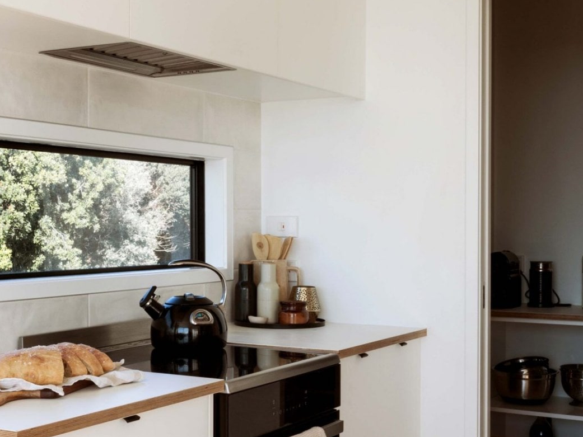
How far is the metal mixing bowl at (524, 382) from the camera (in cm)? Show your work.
Edges: (492, 378), (555, 385)
Physical size ~ 25.7 cm
Size in the image = sqrt((555 - 492)**2 + (385 - 378)**2) = 63 px
Focal length ~ 930 px
Distance from the camera = focal length * physical size / size in the image = 930 * 25.7 / 63 = 379.4 cm
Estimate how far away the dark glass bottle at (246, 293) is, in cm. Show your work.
Edges: (245, 262), (244, 323)
Physical size ~ 20.9 cm
Size in the image = sqrt((245 - 244)**2 + (323 - 262)**2) = 61 px
Distance from the camera = focal length * physical size / size in the image = 930 * 20.9 / 61 = 318.6 cm
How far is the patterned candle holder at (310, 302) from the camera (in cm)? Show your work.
Edges: (302, 284), (311, 322)
Physical size ~ 13.5 cm
Size in the image = sqrt((311 - 302)**2 + (322 - 284)**2) = 39 px
Distance from the camera = focal length * physical size / size in the image = 930 * 13.5 / 39 = 321.9 cm
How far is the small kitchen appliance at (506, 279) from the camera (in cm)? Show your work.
Edges: (506, 250), (506, 308)
Physical size ~ 25.5 cm
Size in the image = 308 - 250 = 58 px
Distance from the camera = focal length * physical size / size in the image = 930 * 25.5 / 58 = 408.9 cm
